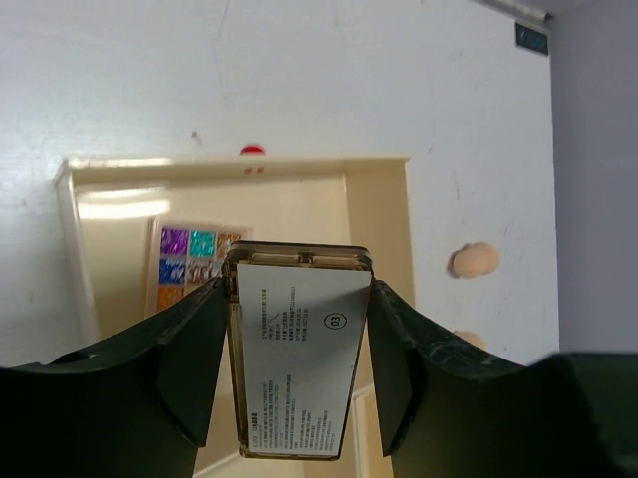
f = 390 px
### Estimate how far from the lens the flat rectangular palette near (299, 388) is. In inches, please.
6.5

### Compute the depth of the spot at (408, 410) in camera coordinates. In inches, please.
3.3

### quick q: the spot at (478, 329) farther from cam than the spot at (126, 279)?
Yes.

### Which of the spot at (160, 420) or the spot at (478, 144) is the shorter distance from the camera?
spot at (160, 420)

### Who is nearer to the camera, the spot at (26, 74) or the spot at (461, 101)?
spot at (26, 74)

